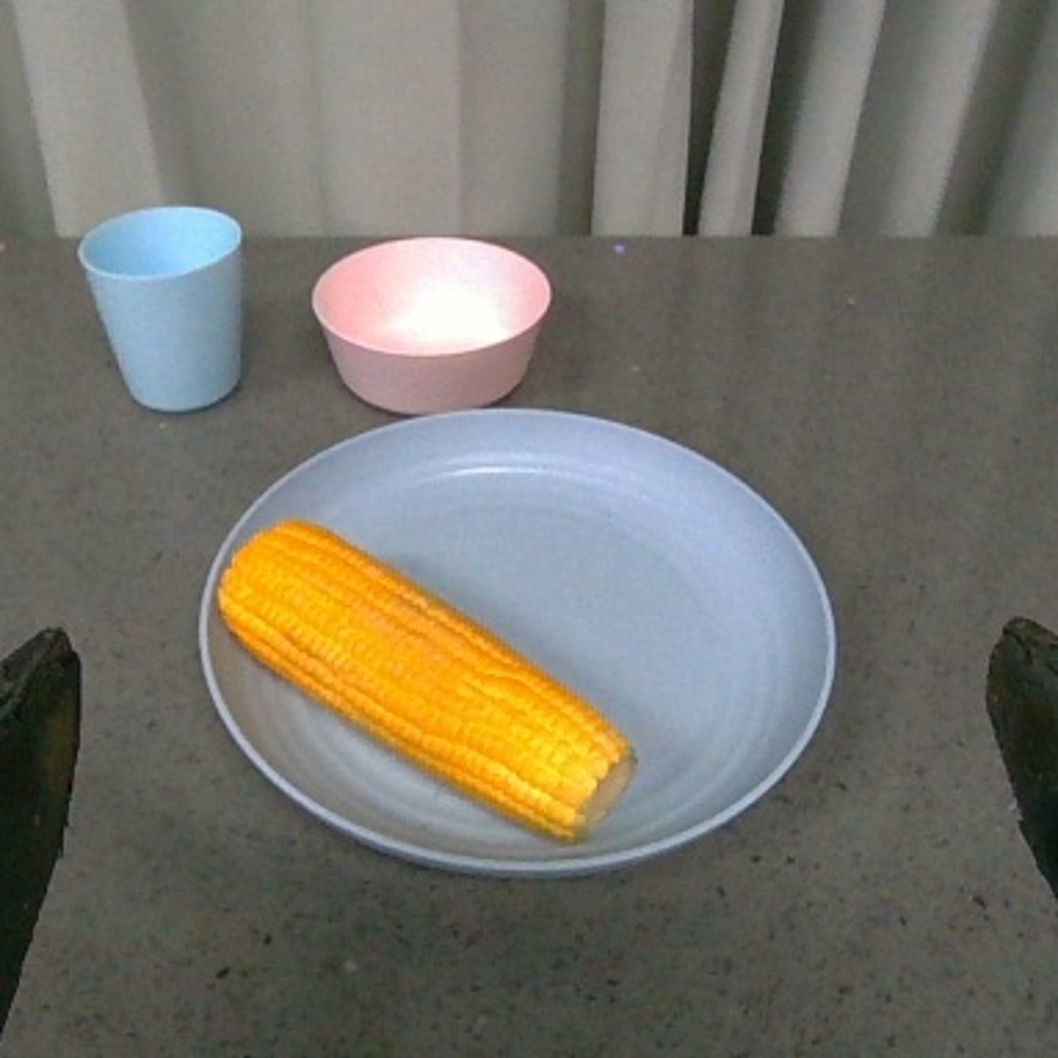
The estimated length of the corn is 15.7 cm.
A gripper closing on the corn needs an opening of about 4.8 cm.
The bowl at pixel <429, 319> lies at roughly 61.4 cm from the camera.
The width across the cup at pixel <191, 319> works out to 6.8 cm.
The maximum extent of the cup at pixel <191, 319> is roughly 10.3 cm.
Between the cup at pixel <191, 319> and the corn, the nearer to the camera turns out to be the corn.
